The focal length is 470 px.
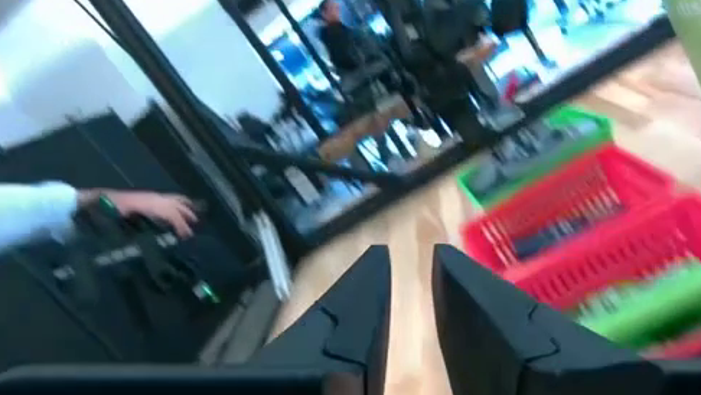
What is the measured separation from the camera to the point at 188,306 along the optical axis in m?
0.920

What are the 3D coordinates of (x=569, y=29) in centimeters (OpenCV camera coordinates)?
(182.9, -140.6, 381.2)

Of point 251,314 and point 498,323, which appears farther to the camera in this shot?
point 251,314

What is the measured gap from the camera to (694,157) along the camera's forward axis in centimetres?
40.1

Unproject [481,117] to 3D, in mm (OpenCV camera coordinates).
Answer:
(210, -129, 745)

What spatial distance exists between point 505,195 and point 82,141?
3.328 m

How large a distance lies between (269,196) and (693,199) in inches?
25.12

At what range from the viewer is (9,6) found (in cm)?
379.7

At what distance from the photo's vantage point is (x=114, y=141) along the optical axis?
3.426 m

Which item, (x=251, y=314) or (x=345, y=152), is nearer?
(x=251, y=314)

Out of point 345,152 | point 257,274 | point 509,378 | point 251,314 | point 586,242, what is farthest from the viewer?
point 345,152

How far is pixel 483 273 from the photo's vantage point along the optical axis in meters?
0.087

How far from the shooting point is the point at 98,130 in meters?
3.371

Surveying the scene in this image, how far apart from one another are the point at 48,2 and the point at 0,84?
2.560ft

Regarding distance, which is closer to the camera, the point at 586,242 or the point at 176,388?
the point at 176,388

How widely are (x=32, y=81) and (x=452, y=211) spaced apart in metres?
4.401

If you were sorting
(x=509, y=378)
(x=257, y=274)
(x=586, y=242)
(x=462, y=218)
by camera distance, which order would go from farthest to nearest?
(x=257, y=274) > (x=462, y=218) > (x=586, y=242) > (x=509, y=378)

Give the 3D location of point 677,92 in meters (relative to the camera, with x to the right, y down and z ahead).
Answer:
(0.374, -0.120, 0.515)

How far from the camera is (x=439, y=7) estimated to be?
0.569 metres

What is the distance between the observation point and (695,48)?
0.327 meters

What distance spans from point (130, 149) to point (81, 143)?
0.409m

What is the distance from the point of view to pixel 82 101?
3.962m

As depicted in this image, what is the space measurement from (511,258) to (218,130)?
536 millimetres
